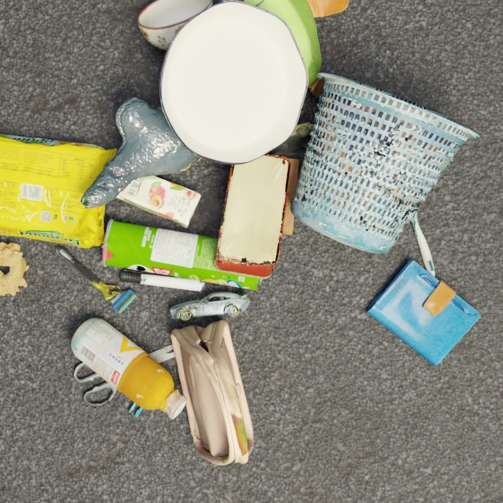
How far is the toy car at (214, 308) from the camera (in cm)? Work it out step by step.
Endpoints: (169, 309), (249, 302)
Real size ≈ 12.0 cm
Size in the image = √((249 − 169)² + (309 − 302)²) = 80 px
Focal length ≈ 640 px
Depth = focal length × real size / size in the image = 640 × 12.0 / 80 = 96.0 cm
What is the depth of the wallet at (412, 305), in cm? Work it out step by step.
Endpoints: (387, 285), (458, 341)
Real size ≈ 13.5 cm
Size in the image = √((458 − 387)² + (341 − 285)²) = 90 px
Depth = focal length × real size / size in the image = 640 × 13.5 / 90 = 96.0 cm
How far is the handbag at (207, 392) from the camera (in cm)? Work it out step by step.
Endpoints: (198, 326), (229, 464)
Real size ≈ 19.0 cm
Size in the image = √((229 − 198)² + (464 − 326)²) = 141 px
Depth = focal length × real size / size in the image = 640 × 19.0 / 141 = 86.2 cm
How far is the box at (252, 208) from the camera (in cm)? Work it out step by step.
Endpoints: (267, 154), (246, 274)
Real size ≈ 17.0 cm
Size in the image = √((267 − 246)² + (274 − 154)²) = 122 px
Depth = focal length × real size / size in the image = 640 × 17.0 / 122 = 89.2 cm
